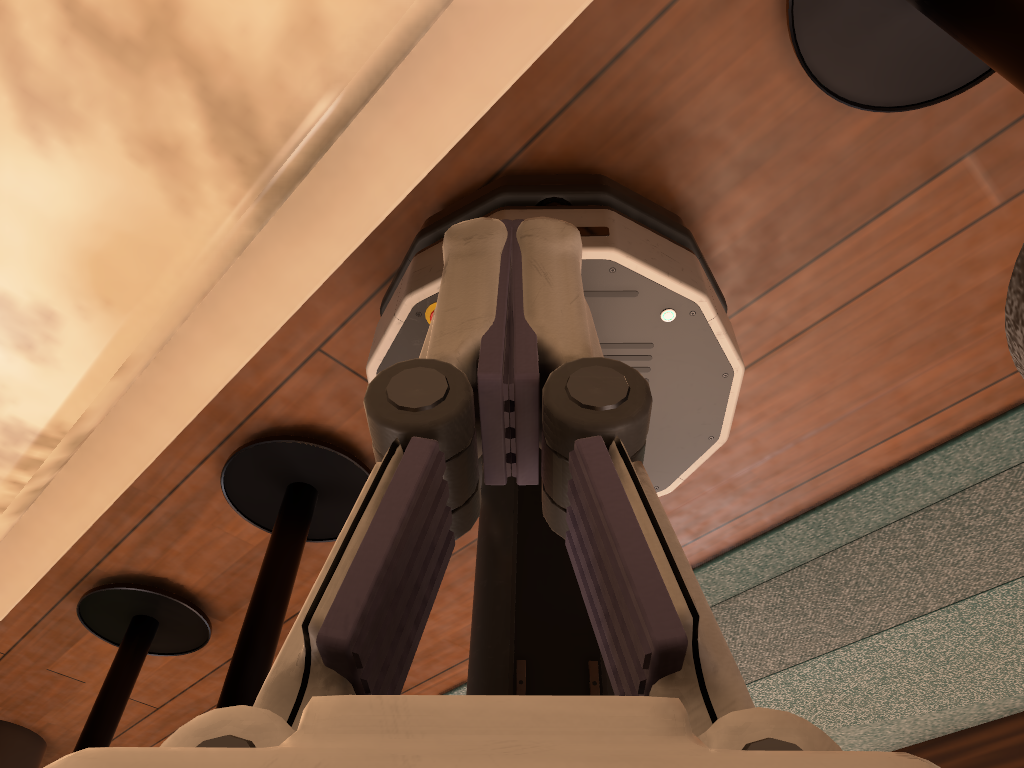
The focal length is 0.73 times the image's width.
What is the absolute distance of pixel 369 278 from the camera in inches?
50.90

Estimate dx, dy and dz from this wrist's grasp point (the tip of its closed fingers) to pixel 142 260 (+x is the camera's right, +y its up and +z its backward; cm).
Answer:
(-6.8, 1.0, -0.3)

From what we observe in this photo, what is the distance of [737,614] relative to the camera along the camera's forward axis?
6.344 feet

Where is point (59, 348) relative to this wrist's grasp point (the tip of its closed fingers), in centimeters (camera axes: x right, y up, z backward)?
(-9.2, -0.5, -1.7)

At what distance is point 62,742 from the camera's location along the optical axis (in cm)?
261.7

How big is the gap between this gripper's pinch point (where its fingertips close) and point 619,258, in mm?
848

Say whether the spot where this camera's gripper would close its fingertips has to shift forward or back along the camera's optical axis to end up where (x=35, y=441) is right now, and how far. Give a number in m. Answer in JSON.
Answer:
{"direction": "forward", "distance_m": 0.037}

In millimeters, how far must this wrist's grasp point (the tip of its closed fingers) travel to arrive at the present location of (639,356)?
945

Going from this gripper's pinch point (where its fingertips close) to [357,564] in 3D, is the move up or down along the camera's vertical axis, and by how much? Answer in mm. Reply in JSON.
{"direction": "down", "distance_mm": 32}

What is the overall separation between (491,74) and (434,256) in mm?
833

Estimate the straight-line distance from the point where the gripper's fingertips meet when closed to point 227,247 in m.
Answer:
0.055

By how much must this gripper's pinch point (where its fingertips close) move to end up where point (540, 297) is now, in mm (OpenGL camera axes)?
(4, 1, 18)

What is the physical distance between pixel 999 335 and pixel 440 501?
1528mm

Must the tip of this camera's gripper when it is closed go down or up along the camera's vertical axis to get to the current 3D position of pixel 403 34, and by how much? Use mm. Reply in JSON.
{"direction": "up", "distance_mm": 41}

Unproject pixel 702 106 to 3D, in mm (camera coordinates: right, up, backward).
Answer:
(274, 399, -1081)

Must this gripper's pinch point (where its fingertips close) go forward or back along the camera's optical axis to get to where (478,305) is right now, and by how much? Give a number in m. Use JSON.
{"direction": "back", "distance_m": 0.019}

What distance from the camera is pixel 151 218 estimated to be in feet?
0.435

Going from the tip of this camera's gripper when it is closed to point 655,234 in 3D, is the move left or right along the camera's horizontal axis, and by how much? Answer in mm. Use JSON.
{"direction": "right", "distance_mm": 199}

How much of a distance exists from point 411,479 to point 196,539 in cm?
190.5

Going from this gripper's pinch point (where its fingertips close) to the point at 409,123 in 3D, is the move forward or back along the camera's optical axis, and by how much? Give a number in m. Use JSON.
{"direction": "forward", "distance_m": 0.097}
